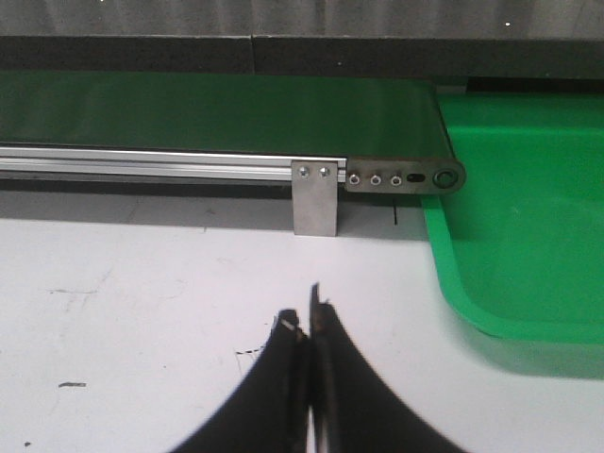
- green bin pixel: (528,217)
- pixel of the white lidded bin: no white lidded bin in this image
